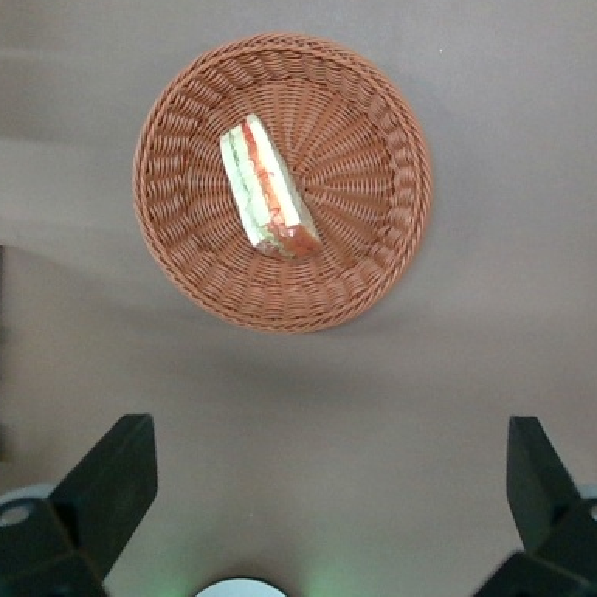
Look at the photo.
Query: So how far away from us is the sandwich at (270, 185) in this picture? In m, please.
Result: 0.547 meters
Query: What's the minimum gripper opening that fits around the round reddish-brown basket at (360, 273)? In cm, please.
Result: 29.1 centimeters
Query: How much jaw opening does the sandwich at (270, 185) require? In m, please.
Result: 0.056 meters
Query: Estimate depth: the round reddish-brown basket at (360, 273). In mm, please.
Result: 634 millimeters
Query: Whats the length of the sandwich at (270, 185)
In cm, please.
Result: 14.2 centimeters
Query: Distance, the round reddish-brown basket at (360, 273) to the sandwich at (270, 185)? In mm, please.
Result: 145 millimeters
